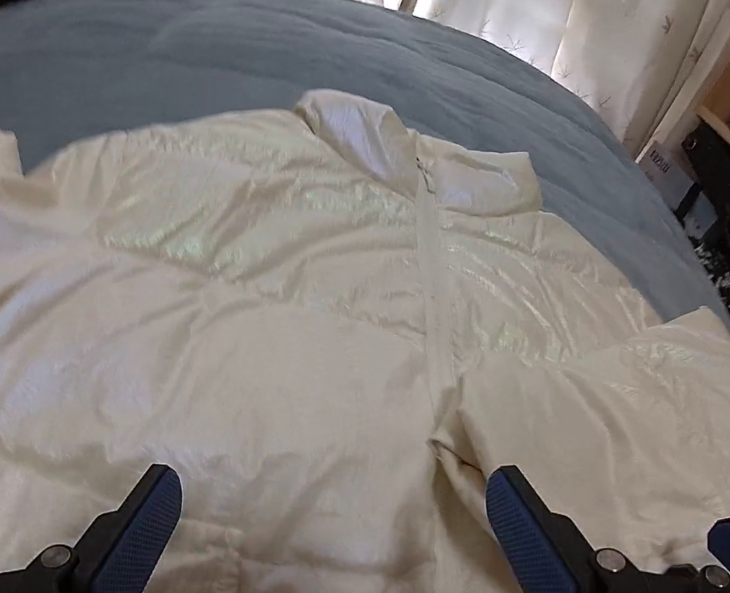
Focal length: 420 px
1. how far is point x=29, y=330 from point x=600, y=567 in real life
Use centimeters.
It comes to 22.3 cm.
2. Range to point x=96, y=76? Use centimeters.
It's about 37.8 cm away.
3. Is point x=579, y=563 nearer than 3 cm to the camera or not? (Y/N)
N
